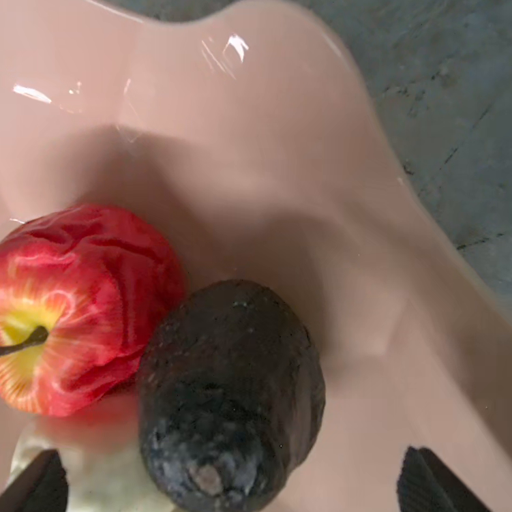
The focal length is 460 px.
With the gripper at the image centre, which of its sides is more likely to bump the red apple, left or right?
left

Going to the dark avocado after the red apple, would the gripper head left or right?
right

